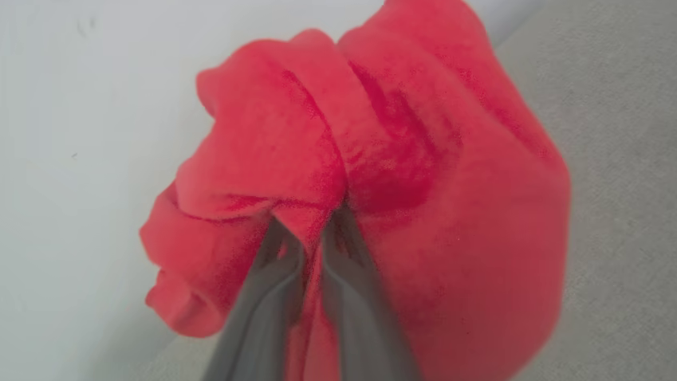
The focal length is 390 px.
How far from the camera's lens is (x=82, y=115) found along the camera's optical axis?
1.305ft

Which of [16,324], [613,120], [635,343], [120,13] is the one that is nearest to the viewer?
[635,343]

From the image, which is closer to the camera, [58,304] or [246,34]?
[246,34]

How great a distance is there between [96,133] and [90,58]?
8.8cm

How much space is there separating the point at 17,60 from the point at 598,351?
55.2 centimetres

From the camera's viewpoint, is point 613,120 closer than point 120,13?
No

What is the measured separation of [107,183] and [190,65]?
18.2 centimetres

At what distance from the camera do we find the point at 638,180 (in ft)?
1.200

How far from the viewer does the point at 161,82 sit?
0.415 m

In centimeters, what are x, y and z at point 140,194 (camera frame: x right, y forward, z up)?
(-25.7, 49.9, -0.5)

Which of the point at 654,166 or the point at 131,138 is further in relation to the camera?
the point at 131,138

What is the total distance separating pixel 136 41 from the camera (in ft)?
1.232

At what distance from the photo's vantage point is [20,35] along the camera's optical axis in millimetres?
323

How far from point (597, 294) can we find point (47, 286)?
2.155 feet

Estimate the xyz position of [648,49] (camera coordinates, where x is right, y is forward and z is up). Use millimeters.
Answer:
(367, 450, 168)

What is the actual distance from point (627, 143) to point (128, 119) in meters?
0.528

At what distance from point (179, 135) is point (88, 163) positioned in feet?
0.348

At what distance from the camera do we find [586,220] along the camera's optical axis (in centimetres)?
36.0

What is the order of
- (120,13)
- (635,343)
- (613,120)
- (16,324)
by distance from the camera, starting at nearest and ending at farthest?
(635,343)
(120,13)
(613,120)
(16,324)

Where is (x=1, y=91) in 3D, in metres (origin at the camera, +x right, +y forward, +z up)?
(-0.315, 0.345, 0.093)

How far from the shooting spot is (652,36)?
0.460 meters

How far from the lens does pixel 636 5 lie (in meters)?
0.500

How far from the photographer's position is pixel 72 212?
47.0cm
